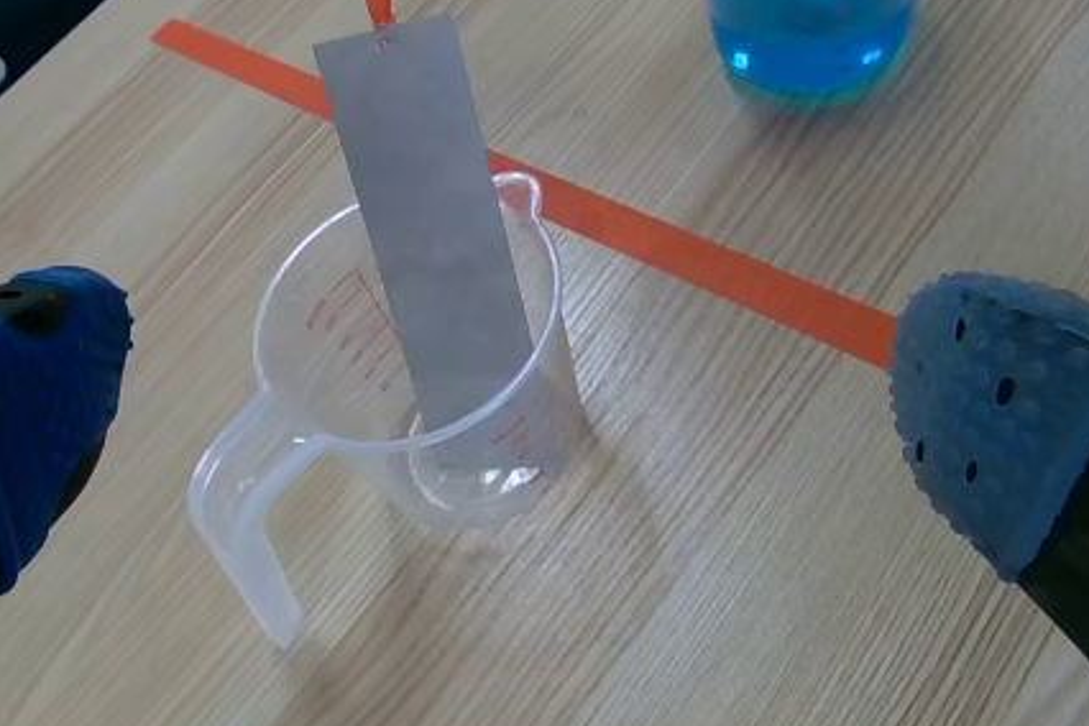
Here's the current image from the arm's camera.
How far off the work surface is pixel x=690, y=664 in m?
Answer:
about 0.000 m
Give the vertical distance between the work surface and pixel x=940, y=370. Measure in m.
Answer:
about 0.206 m
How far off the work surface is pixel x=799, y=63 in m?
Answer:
about 0.023 m
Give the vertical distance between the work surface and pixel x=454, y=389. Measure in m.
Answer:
about 0.034 m
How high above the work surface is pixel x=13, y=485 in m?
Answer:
about 0.234 m
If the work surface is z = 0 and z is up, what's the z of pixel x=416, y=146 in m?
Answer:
about 0.103 m
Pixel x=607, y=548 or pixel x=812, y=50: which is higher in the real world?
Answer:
pixel x=812, y=50
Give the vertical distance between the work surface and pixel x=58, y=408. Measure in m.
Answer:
about 0.232 m
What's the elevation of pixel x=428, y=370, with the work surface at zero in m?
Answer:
about 0.040 m
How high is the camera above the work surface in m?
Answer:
about 0.308 m
